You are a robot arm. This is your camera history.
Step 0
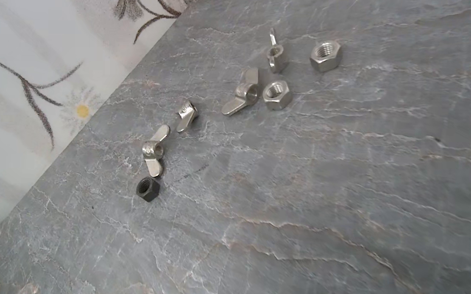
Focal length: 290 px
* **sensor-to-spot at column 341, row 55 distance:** 0.272 m
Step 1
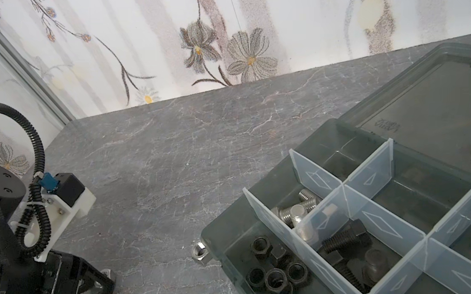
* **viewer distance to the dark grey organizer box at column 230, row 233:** 0.317 m
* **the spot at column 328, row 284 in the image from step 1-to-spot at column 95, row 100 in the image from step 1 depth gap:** 0.516 m
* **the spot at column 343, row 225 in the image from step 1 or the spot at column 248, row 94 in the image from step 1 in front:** The spot at column 343, row 225 in the image from step 1
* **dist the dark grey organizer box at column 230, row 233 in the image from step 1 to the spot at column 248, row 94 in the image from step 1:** 0.288 m
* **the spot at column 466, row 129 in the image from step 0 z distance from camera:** 0.198 m
